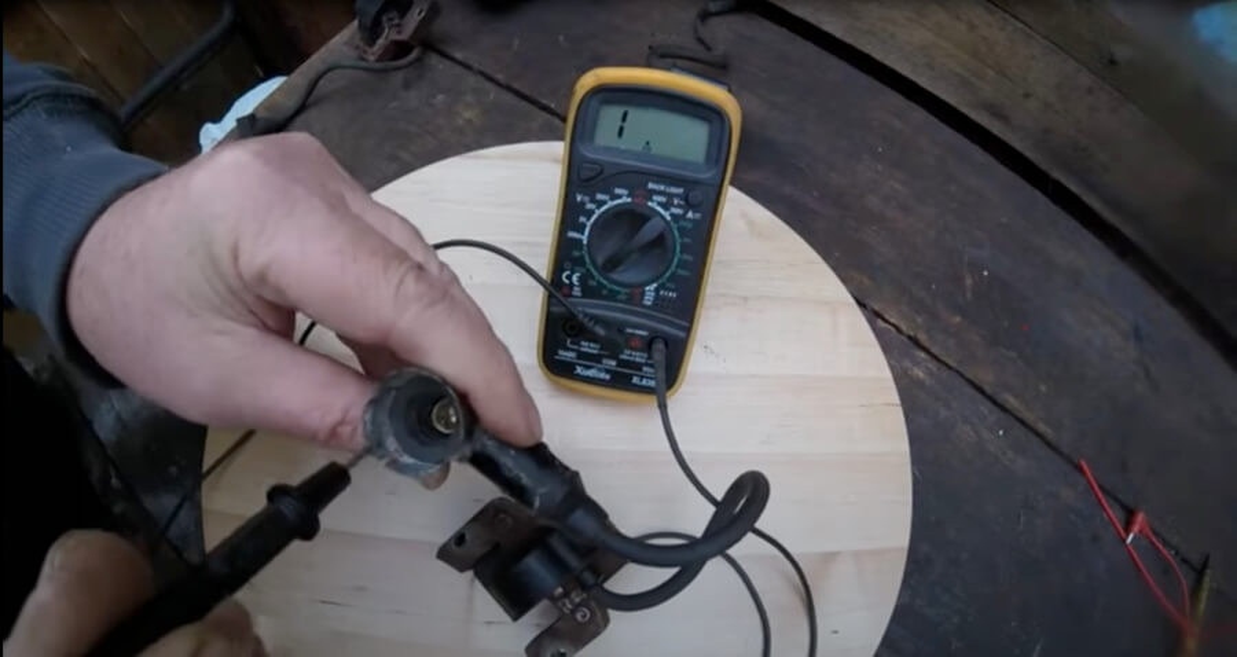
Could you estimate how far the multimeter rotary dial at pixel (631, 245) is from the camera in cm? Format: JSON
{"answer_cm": 66.2}
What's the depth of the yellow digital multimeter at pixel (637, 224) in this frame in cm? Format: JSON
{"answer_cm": 66.4}
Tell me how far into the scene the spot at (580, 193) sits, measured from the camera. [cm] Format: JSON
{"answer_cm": 66.7}
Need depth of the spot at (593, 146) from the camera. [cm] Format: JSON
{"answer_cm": 66.5}
